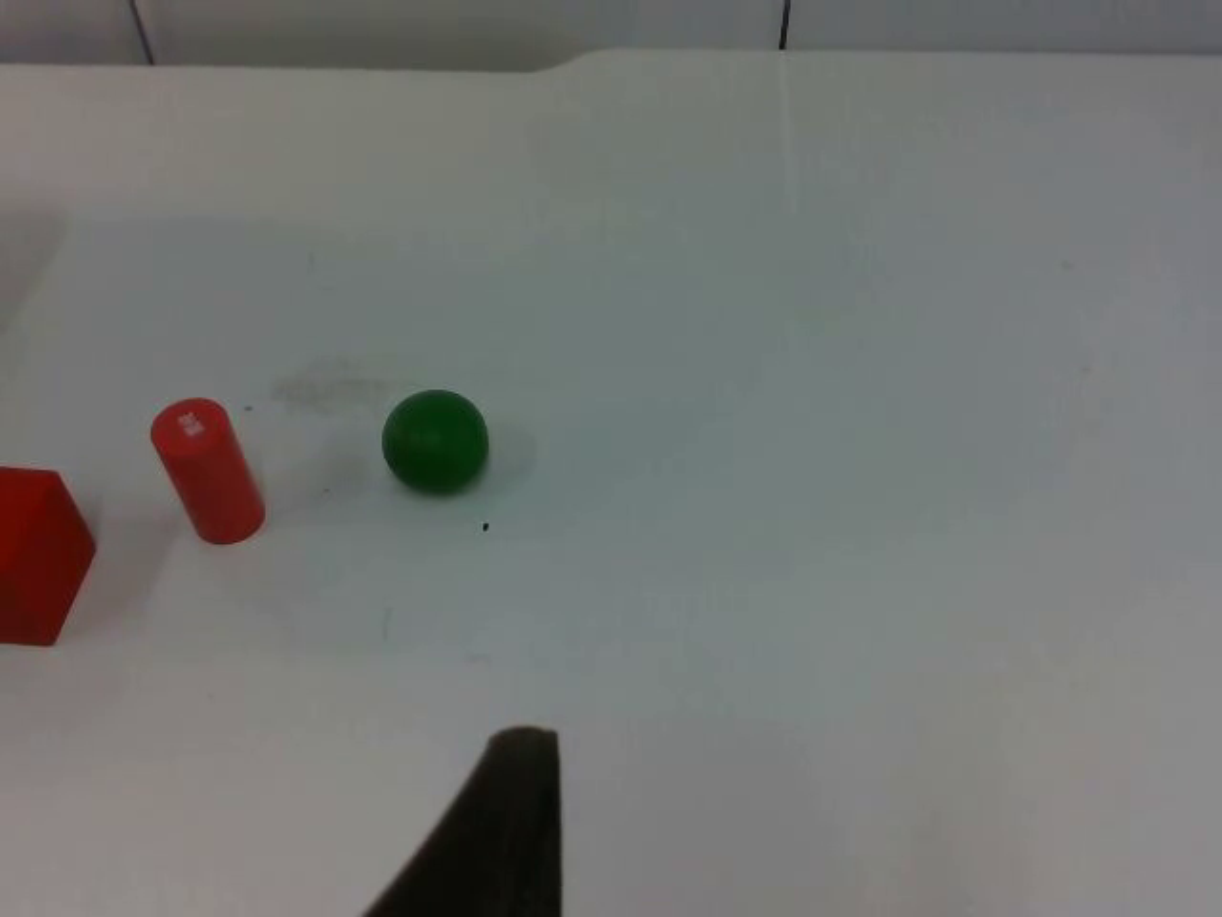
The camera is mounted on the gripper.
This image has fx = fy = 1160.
From the image, the width of the green ball near 436,440 is estimated at 1.7 inches.
The camera sees the green ball near 436,440 at a depth of 18.7 inches.
Going straight from the green ball near 436,440 to the cube near 39,554 covers 6.0 inches.
